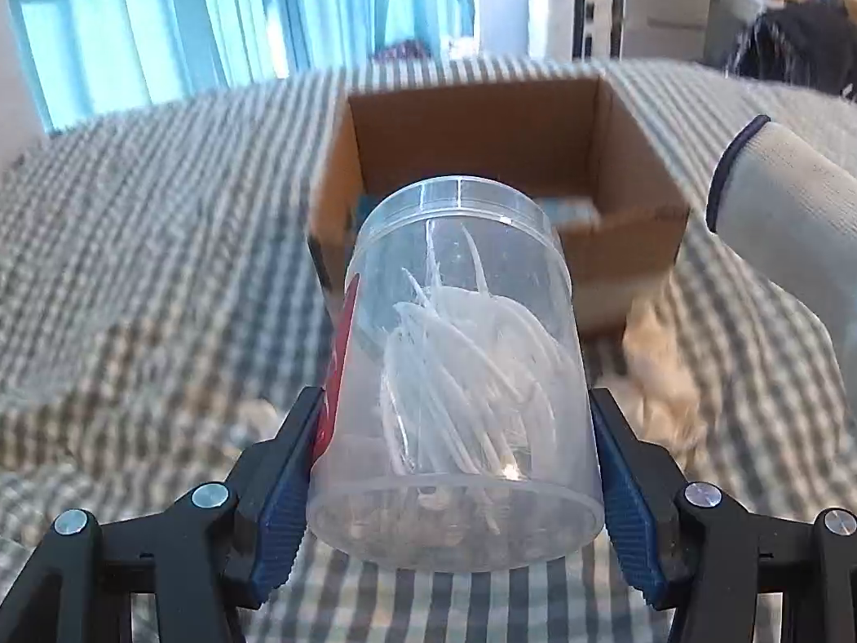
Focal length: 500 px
Question: The plastic cup: how wide?
Answer: 51 mm

Question: Which is closer to the camera if you compare the grey checked bedspread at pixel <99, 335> and the plastic cup?
Answer: the plastic cup

Question: Give me the direct distance from the plastic cup at pixel <457, 442> to the cardboard box at pixel <539, 136>.
Answer: 380 mm

